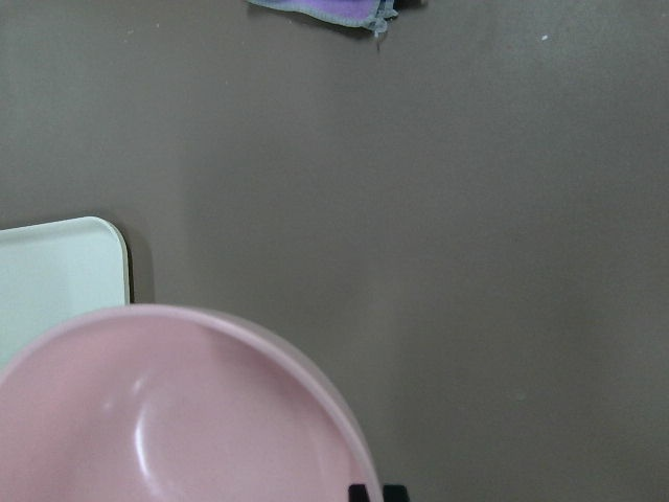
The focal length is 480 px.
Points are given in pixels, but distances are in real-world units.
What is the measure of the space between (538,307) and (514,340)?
2.4 cm

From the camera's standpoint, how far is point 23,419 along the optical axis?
0.20 m

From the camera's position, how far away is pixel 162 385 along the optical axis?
21.3cm

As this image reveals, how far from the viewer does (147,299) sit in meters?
0.39

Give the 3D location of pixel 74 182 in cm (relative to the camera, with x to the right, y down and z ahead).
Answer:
(-22.4, -5.7, 41.5)

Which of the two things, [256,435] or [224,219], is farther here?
[224,219]

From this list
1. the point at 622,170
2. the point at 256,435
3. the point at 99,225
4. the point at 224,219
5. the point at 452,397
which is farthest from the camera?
the point at 99,225

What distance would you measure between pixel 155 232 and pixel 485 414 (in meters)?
0.28

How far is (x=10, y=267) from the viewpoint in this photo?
17.19 inches

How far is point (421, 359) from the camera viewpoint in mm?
308

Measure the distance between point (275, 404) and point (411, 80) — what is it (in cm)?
22.1

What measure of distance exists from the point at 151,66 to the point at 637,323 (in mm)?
388

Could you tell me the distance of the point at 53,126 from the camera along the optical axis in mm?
425

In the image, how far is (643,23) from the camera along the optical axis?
27.1 centimetres

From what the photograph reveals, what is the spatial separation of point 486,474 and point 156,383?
0.668 ft

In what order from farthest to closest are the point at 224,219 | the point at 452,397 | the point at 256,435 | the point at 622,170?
1. the point at 224,219
2. the point at 452,397
3. the point at 622,170
4. the point at 256,435

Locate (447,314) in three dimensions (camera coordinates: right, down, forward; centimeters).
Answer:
(7.0, 4.1, 30.4)

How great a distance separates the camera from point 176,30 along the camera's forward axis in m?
0.38

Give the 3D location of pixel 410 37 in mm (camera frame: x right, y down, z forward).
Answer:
(49, -140, 318)

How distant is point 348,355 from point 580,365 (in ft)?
0.46

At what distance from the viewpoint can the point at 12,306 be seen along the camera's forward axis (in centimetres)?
43.5

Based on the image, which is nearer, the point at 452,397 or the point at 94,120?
the point at 452,397

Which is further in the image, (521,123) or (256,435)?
(521,123)
